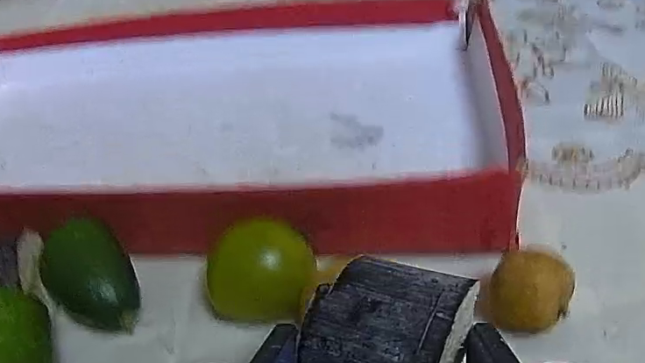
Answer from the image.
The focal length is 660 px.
Operator: To move the view from the dark green oval fruit at (84, 266) over to the small green round fruit at (259, 266), should the frame pan left or right?
Robot: right
Operator: If this photo is mirrored horizontally, which side of the small green round fruit at (259, 266) will the dark green oval fruit at (84, 266) be on, left or right?
Robot: right
